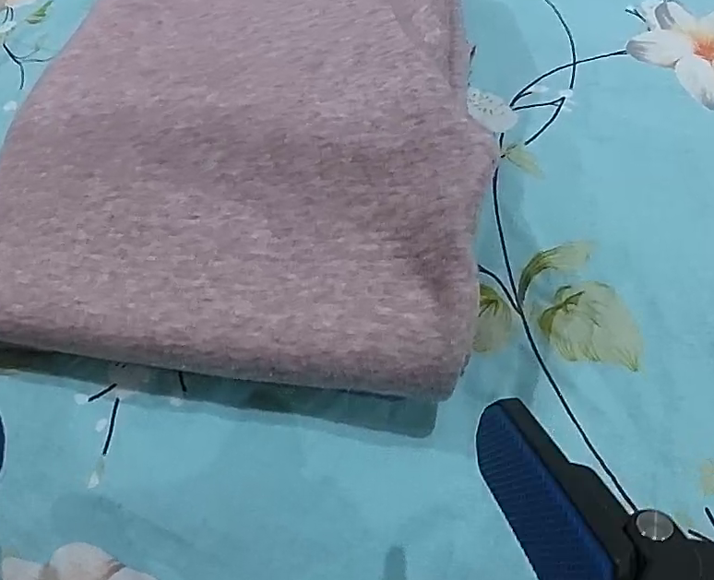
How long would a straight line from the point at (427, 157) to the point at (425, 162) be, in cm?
About 0.2 cm apart.
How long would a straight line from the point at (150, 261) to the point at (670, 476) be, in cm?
About 19.7 cm apart.
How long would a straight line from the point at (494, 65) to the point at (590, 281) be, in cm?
About 14.3 cm apart.
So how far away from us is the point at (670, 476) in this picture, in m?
Roughly 0.159 m from the viewpoint.
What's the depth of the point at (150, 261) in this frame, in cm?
I'd say 19.7 cm.
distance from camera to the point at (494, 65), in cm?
Its depth is about 29.0 cm.
